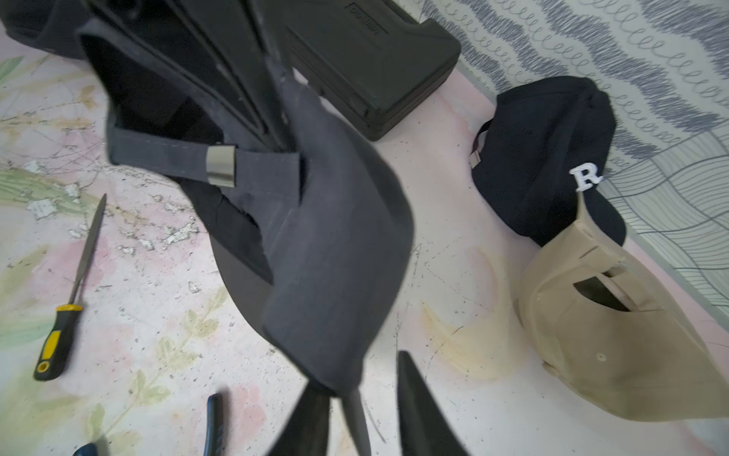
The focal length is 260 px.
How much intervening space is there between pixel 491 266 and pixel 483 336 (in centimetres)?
8.3

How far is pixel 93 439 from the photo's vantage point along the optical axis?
0.753 feet

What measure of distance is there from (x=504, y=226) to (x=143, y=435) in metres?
0.457

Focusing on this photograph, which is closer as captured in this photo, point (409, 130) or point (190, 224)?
point (190, 224)

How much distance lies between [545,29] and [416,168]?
25.2 centimetres

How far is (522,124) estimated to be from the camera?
1.083 feet

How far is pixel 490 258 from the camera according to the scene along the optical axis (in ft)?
1.119

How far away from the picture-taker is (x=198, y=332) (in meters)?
0.267

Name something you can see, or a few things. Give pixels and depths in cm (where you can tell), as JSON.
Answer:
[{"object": "beige cap", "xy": [611, 355], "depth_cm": 28.9}, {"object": "strap", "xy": [158, 152]}, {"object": "black case", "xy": [374, 67], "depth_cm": 33.0}, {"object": "metal buckle", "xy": [220, 166], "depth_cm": 9.9}]

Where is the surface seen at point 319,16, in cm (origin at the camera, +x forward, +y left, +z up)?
(34.4, 5.7, 26.0)

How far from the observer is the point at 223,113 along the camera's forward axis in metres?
0.098

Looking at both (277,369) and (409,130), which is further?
(409,130)

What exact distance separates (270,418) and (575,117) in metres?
0.443

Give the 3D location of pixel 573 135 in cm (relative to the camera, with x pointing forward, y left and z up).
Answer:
(31.6, -26.3, 10.1)

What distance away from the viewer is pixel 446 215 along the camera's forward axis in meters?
0.350

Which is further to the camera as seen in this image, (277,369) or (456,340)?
(456,340)

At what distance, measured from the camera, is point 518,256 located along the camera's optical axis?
1.142 feet

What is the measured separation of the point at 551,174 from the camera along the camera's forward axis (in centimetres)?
30.5
